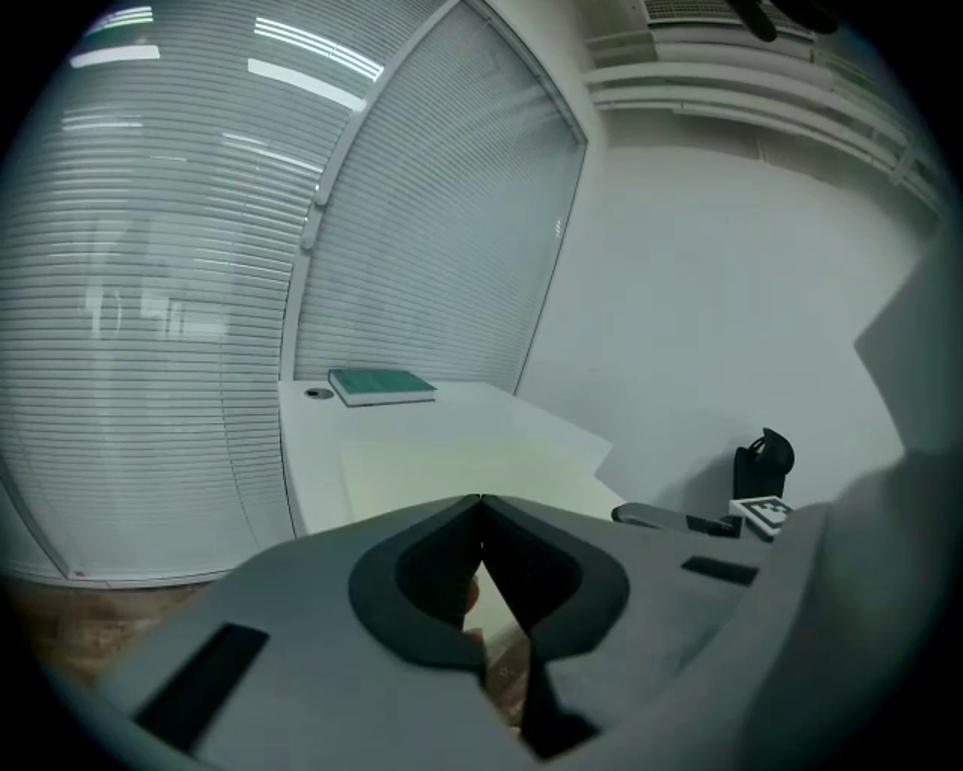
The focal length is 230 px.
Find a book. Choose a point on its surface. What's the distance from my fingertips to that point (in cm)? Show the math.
Where the fingertips would meet: pixel (498, 487), depth: about 11.0 cm
Book: pixel (358, 386), depth: about 50.7 cm
Forward = object depth - fingertip depth = 50.7 - 11.0 = 39.7 cm
Right of the fingertips: about -30.6 cm
Down from the fingertips: about -4.6 cm
Total distance = sqrt(forward^2 + right^2 + down^2) = sqrt(39.7^2 + (-30.6)^2 + (-4.6)^2) = 50.3 cm
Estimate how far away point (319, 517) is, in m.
0.197
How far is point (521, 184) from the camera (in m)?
0.773
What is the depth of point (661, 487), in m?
0.907
